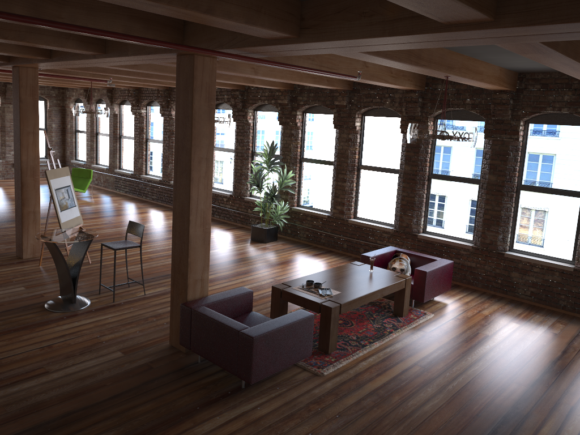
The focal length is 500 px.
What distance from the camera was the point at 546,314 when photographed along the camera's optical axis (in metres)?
7.12

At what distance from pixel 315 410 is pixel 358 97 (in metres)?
6.17

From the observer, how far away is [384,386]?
16.0 ft

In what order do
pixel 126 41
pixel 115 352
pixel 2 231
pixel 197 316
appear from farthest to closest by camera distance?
pixel 2 231 > pixel 115 352 > pixel 197 316 > pixel 126 41

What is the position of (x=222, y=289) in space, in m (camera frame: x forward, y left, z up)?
(7.34, 0.98, -1.39)

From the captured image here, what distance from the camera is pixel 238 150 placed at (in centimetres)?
1159

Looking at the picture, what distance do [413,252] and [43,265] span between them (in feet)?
19.1

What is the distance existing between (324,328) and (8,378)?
3.09m

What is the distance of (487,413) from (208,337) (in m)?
2.65

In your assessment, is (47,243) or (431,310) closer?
(47,243)

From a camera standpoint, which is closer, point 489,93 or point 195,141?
point 195,141

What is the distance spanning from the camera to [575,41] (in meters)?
4.09

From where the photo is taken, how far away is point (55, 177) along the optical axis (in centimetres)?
758

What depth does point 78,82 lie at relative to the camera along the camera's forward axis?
12869 millimetres

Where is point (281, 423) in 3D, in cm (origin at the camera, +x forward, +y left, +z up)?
(419, 7, -191)

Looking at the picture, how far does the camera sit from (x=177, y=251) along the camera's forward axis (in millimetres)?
5275

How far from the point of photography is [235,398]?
14.8 ft

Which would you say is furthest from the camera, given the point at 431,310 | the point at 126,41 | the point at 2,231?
the point at 2,231

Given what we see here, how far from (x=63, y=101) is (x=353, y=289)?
14915 millimetres

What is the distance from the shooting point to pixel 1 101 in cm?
1595

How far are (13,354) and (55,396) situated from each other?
1020mm

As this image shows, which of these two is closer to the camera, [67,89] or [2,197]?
[2,197]

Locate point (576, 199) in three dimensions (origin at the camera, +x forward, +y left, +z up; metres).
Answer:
(7.16, -4.08, -0.08)
